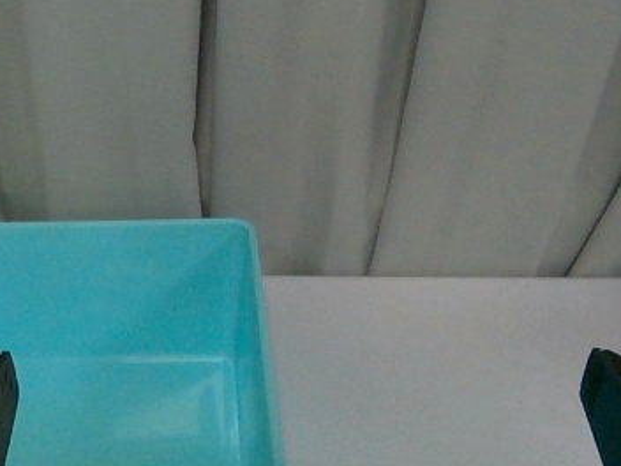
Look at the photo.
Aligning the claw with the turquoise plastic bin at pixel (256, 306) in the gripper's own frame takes 0.3 inches right and 5.5 inches down.
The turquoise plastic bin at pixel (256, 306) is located 9.3 inches from the end effector's fingertips.
